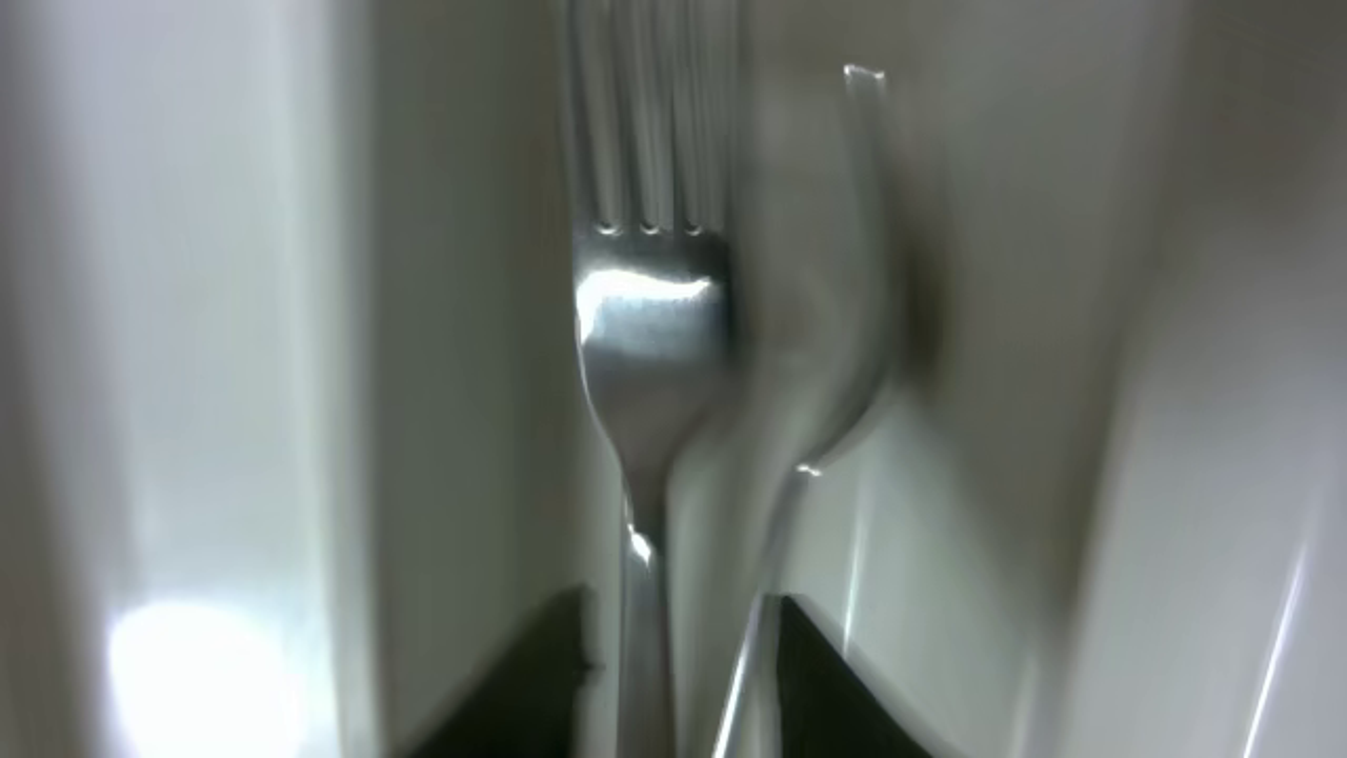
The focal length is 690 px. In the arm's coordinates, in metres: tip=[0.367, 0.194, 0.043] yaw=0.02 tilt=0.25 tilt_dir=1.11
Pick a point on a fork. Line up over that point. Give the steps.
Fork: at (657, 346)
Spot straight below the gripper: (643, 510)
Offset right in the picture ≈ 0.003 m
Offset up in the picture ≈ 0.033 m
Picture right, in the arm's axes = (cos(yaw), sin(yaw)) = (cos(0.02), sin(0.02)) = (1.000, 0.020)
Picture up, in the arm's axes = (-sin(yaw), cos(yaw)) = (-0.020, 1.000)
Move = offset right * picture right + offset up * picture up = 0.003 * (1.000, 0.020) + 0.033 * (-0.020, 1.000) = (0.002, 0.033) m
Goal = tip + move = (0.367, 0.194) + (0.002, 0.033) = (0.369, 0.227) m
Length of the move = sqrt(0.002^2 + 0.033^2) = 0.033 m
Already lined up (within 0.02 m)? 0.033 >= 0.02, so no
